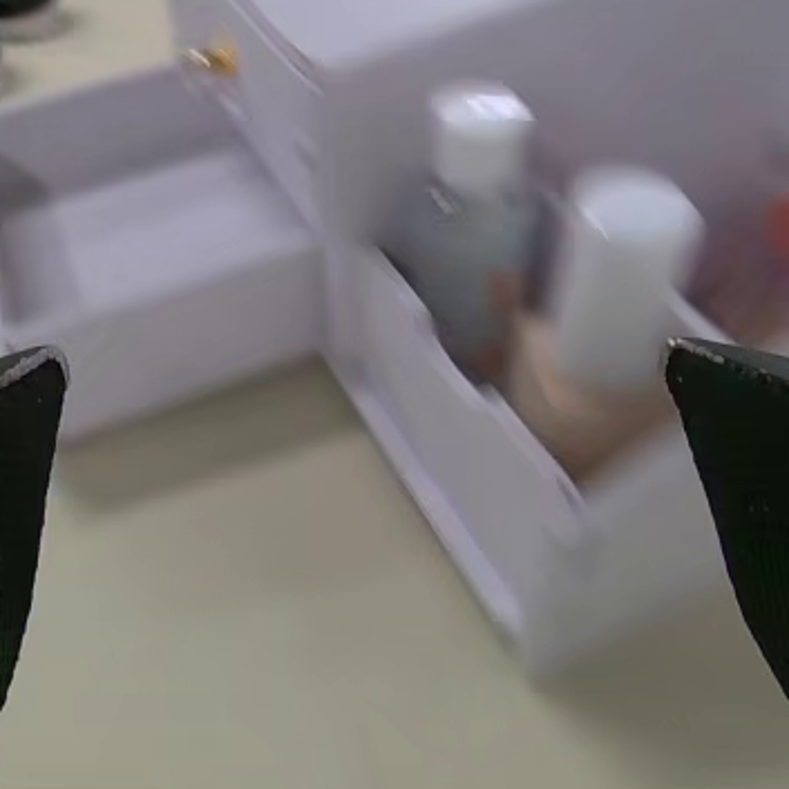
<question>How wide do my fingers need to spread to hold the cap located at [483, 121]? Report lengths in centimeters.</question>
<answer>2.4</answer>
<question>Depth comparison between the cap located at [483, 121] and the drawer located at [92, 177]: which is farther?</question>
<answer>drawer</answer>
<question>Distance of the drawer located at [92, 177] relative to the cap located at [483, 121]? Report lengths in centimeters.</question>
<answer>21.8</answer>
